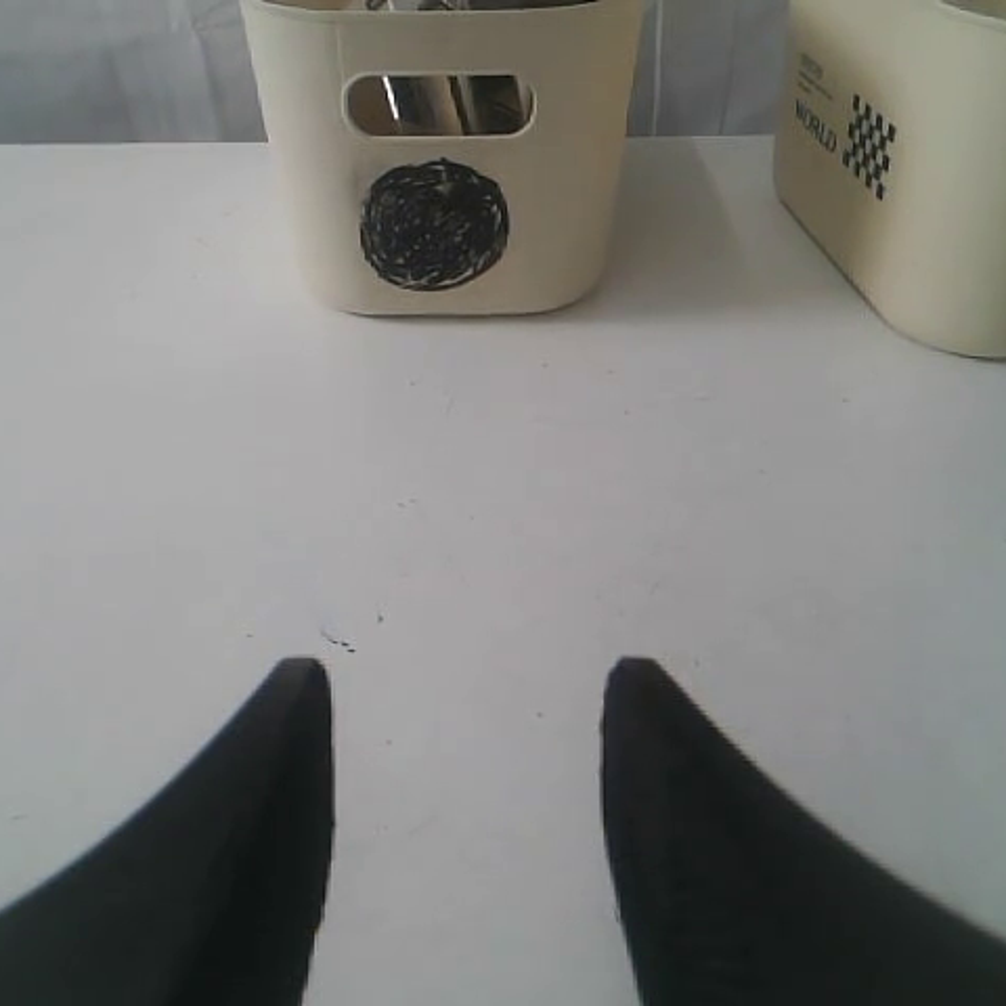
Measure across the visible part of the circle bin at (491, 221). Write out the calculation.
Real size ≈ 15.4 cm
Edges: (275, 157), (621, 157)
Size in pixels = 621 - 275 = 346 px
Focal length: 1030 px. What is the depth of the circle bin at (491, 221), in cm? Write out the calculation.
Distance from the camera = focal length · real size / size in pixels = 1030 · 15.4 / 346 = 45.8 cm
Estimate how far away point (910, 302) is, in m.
0.46
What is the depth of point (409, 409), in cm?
44.0
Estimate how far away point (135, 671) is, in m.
0.32
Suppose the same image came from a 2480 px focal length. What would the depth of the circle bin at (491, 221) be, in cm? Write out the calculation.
Distance from the camera = focal length · real size / size in pixels = 2480 · 15.4 / 346 = 110.4 cm
